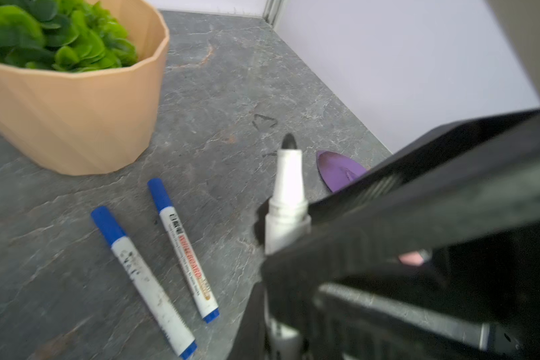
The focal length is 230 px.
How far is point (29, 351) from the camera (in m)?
0.146
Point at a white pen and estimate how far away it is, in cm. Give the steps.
Location: (176, 331)
Opposite edges: (97, 208), (191, 354)
Apparent size = √((191 - 97)² + (354 - 208)²) = 174 px
Actual size ≈ 13.6 cm
Distance = focal length × actual size / apparent size = 230 × 13.6 / 174 = 18.0 cm
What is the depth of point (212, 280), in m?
0.210
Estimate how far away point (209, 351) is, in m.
0.181
